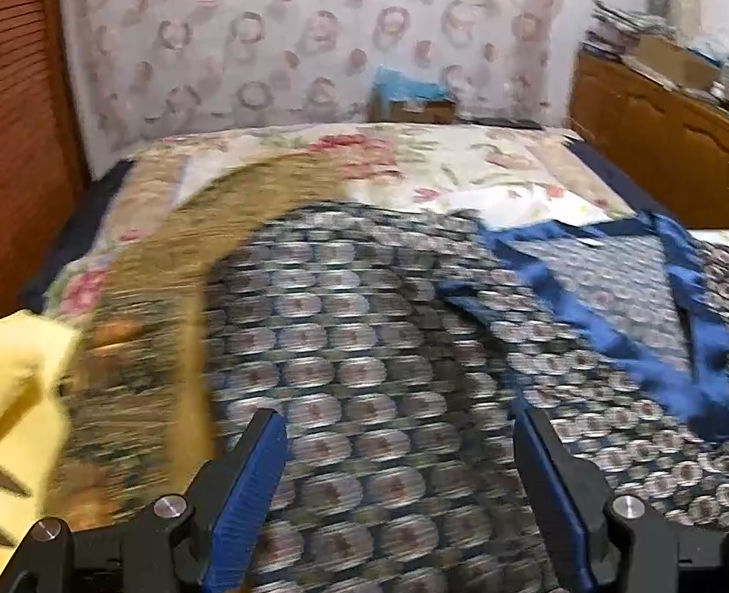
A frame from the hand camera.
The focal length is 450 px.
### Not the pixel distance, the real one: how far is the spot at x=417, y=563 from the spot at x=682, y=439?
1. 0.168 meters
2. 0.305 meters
1. 0.168 meters

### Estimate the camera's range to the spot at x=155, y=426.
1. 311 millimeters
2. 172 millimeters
2. 172 millimeters

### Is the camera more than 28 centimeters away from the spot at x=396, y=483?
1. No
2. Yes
1. No

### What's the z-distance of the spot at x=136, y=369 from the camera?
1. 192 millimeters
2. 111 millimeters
1. 192 millimeters

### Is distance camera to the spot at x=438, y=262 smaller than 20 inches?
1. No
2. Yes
2. Yes

